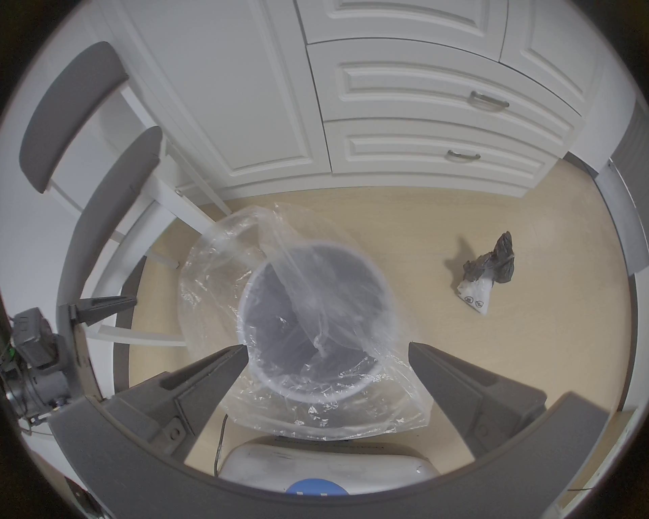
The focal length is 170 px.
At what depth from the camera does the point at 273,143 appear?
42.8 centimetres

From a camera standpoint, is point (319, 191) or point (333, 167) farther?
point (319, 191)

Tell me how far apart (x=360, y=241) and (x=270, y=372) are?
1.349 feet

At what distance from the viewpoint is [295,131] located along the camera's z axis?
0.39 meters

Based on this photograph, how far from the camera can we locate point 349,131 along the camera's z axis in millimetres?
385

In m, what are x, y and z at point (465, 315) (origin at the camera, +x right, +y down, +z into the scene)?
(0.384, 0.151, 0.387)

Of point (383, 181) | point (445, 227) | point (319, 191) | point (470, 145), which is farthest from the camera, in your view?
point (319, 191)

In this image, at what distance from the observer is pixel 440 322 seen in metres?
0.40

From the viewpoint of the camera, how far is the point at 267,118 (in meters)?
0.35

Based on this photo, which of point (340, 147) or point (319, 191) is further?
point (319, 191)

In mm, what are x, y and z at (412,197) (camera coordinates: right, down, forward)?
(301, -213, 541)

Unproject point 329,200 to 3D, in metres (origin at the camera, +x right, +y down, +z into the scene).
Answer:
(0.018, -0.205, 0.591)

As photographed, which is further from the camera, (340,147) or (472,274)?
(340,147)

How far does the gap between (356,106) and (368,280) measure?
383 millimetres

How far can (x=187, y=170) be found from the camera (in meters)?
0.42

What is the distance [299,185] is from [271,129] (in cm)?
23.4

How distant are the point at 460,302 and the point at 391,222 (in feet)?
1.01

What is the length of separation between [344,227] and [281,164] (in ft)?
0.93

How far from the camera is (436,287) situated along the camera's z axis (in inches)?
16.93

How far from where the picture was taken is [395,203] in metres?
0.54

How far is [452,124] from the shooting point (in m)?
0.30

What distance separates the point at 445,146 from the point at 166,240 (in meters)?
1.20

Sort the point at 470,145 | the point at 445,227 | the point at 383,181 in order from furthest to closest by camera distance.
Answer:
the point at 383,181 > the point at 445,227 > the point at 470,145
